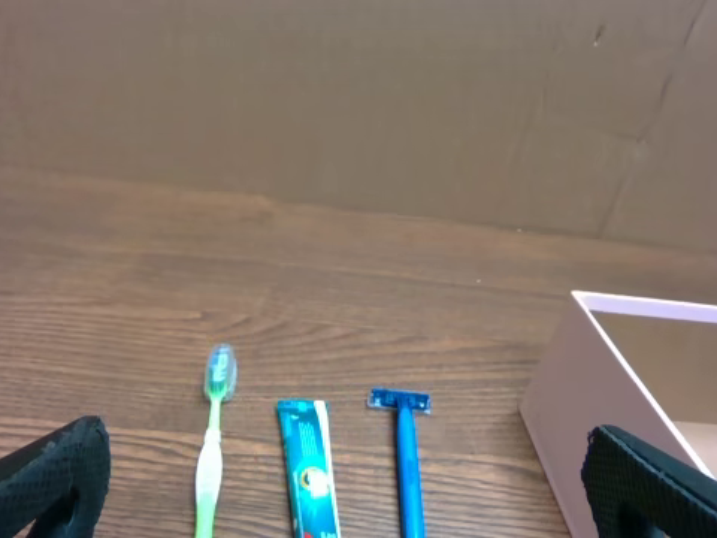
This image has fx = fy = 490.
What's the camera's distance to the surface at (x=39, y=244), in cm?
Somewhere near 44.2cm.
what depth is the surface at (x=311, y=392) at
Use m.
About 0.334m.
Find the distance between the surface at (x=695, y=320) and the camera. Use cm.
I'd estimate 30.4cm.
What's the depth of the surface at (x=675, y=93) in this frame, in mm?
I'd say 556mm.
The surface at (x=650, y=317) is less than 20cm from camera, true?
no
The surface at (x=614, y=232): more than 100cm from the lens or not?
no
